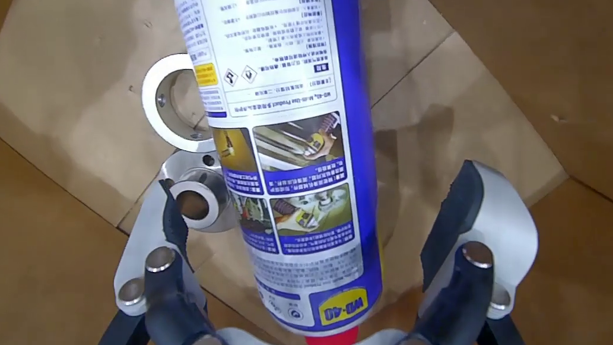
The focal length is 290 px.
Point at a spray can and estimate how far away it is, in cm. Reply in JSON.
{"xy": [258, 88], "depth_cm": 8.2}
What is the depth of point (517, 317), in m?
0.131
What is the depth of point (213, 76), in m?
0.085
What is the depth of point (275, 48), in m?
0.079
